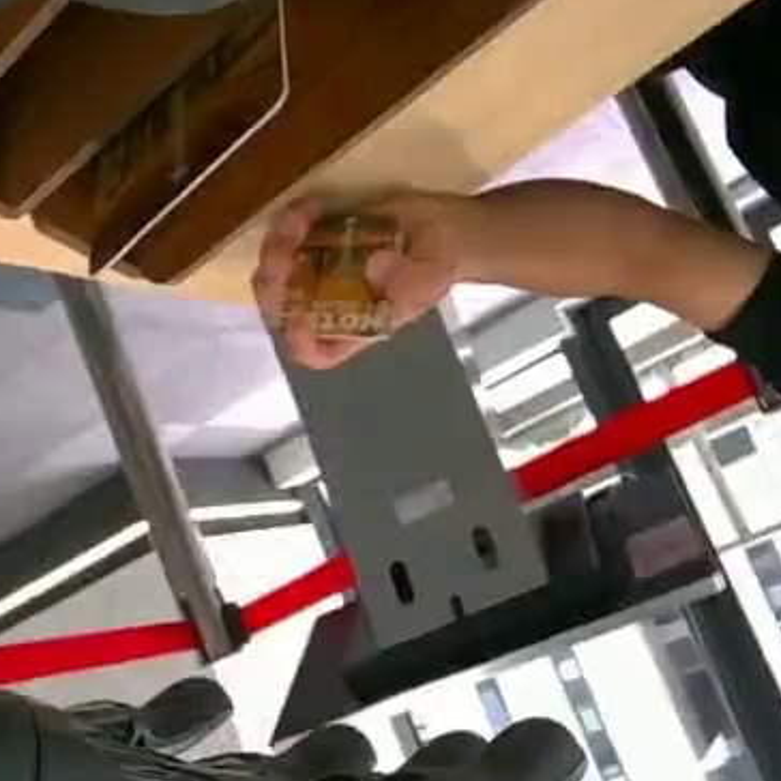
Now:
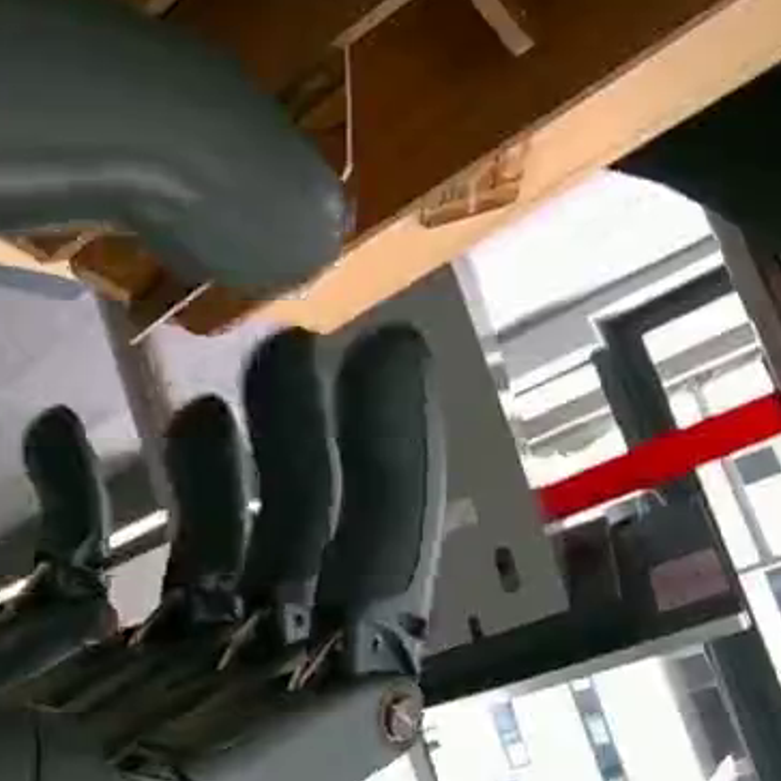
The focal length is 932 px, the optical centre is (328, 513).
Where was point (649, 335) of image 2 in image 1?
[615, 321]
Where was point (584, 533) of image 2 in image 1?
[559, 508]
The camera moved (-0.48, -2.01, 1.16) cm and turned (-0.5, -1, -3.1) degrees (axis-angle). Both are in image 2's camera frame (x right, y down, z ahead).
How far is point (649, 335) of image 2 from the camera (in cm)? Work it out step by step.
Same point in image 1: (615, 321)
Lens distortion: small
Corrected for the turn = (615, 321) rotated by (0.5, 1, 3.1) degrees = (644, 328)
Disparity in y = 328 - 335 = -7 px, too small to triangulate
Estimated depth ≈ 346.4 cm
